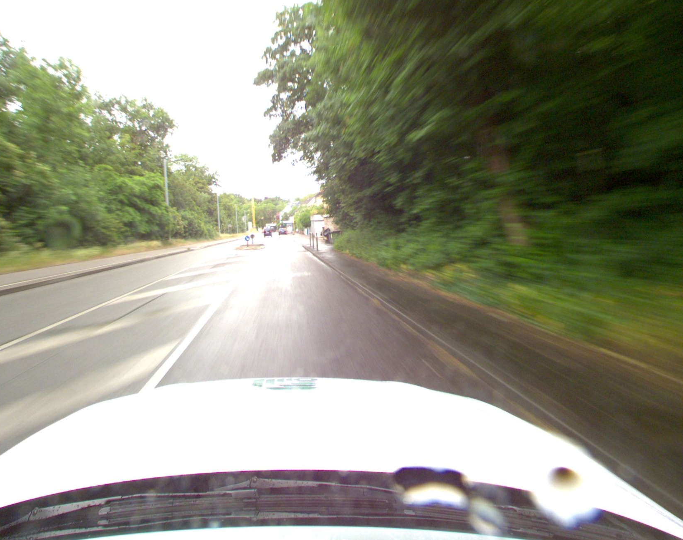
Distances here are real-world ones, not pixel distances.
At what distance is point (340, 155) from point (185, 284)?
347 inches

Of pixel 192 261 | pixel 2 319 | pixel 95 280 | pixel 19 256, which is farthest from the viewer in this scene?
pixel 192 261

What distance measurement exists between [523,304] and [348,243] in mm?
13283

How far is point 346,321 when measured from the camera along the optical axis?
6899 mm

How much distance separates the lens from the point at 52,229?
17769 millimetres

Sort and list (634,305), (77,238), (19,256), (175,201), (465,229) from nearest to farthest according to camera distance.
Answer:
(634,305) → (465,229) → (19,256) → (77,238) → (175,201)

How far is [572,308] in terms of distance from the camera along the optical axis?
521 centimetres

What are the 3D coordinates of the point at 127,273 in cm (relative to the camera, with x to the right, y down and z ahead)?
(-780, 17, 1366)

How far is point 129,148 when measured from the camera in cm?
4611

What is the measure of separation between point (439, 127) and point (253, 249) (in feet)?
78.7

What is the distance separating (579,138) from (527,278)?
2421mm

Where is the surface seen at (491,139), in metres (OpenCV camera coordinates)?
(2.57, -2.28, 7.33)

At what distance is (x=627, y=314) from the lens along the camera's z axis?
504 centimetres

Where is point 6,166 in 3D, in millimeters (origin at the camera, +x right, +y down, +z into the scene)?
(-16113, -4792, 16628)

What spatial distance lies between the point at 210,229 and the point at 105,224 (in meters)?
36.4

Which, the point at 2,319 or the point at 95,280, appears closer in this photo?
the point at 2,319

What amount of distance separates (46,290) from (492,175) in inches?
433

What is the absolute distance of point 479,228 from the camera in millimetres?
8080

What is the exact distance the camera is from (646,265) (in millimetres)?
6032

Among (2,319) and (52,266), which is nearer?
(2,319)

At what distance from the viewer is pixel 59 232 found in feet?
58.9

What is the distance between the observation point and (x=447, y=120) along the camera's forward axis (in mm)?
7172

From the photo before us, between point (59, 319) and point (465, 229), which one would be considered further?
point (465, 229)
